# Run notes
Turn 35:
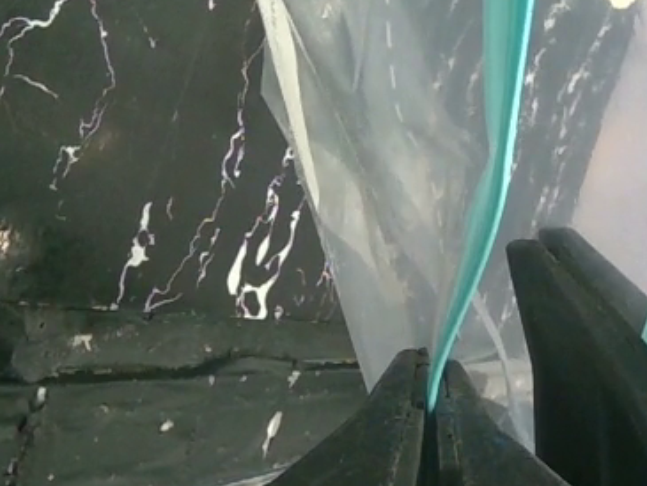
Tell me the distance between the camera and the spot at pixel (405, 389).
0.116 m or so.
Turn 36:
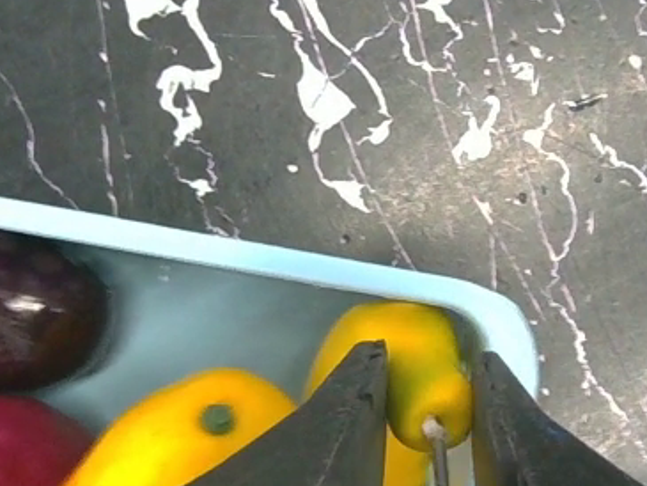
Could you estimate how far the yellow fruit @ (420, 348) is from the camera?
I'd say 0.142 m.
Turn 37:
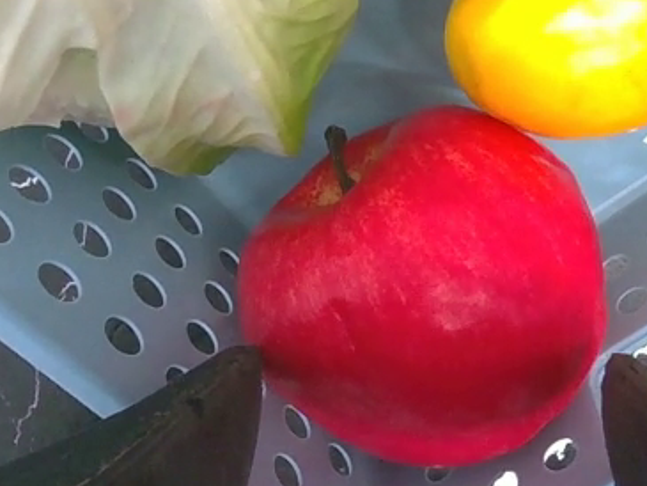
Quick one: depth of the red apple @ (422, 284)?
0.131 m.
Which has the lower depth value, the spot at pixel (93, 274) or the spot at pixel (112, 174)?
Looks like the spot at pixel (93, 274).
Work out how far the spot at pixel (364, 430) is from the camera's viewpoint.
Maybe 0.145 m.
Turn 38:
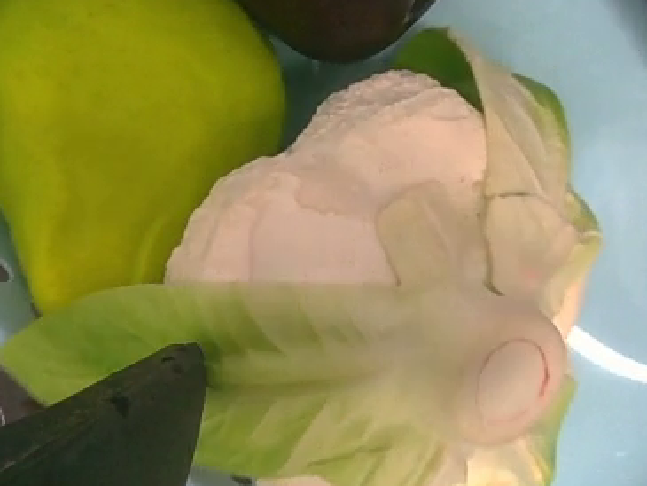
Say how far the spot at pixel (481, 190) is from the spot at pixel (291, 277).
Somewhere around 0.044 m.
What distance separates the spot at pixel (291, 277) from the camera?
0.152 m or so.
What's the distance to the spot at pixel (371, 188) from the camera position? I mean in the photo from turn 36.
0.236 m, roughly.
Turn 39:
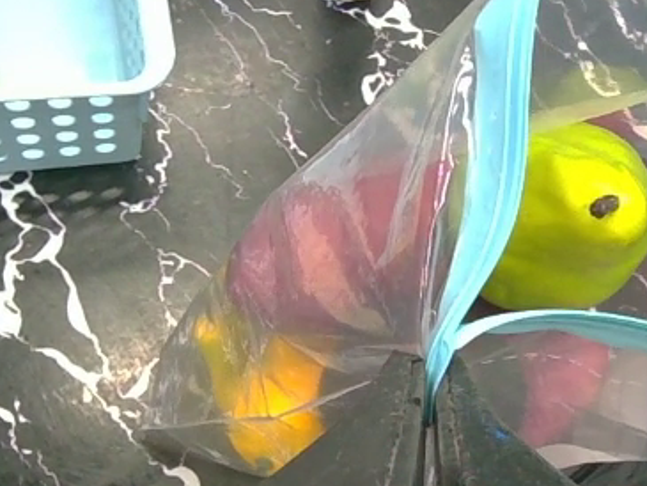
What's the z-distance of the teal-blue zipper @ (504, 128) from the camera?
0.130 m from the camera.
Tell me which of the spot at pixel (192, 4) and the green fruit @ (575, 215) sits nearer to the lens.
The green fruit @ (575, 215) is the nearer one.
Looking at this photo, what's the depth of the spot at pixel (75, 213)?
Looks like 0.375 m.
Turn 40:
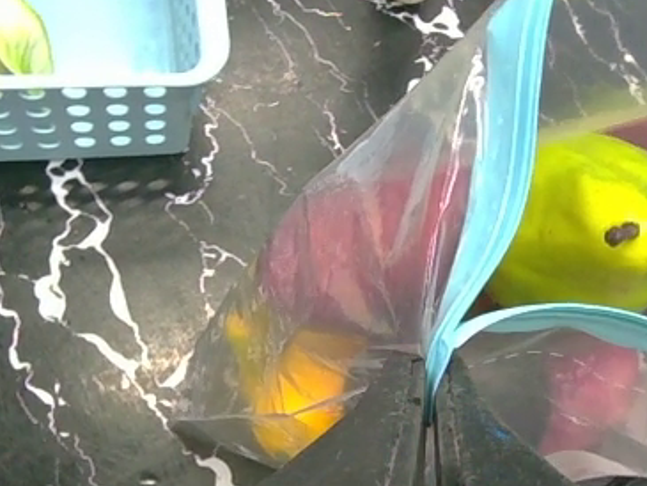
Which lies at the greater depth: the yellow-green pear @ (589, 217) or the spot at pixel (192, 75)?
It would be the spot at pixel (192, 75).
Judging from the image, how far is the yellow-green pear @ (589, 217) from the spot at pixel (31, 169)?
My estimate is 0.264 m.
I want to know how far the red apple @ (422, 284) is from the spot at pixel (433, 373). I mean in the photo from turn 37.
Somewhere around 0.016 m.
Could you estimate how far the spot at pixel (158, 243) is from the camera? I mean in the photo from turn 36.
It's 0.163 m away.
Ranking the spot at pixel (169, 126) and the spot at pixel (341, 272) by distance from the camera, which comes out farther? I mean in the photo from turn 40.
The spot at pixel (169, 126), by depth.
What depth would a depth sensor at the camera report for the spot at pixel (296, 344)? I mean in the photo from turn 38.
It's about 0.151 m away.
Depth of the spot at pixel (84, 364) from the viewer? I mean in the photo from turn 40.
0.350 m or so.
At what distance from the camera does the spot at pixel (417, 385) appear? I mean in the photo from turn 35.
The depth is 0.119 m.
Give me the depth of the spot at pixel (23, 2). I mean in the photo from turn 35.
0.251 m, roughly.
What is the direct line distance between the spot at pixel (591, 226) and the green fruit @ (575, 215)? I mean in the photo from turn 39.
Looks like 0.006 m.
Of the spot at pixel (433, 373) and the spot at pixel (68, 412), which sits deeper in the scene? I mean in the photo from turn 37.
Looks like the spot at pixel (68, 412).
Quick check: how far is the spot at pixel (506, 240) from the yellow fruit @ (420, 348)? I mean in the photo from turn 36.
~0.099 m
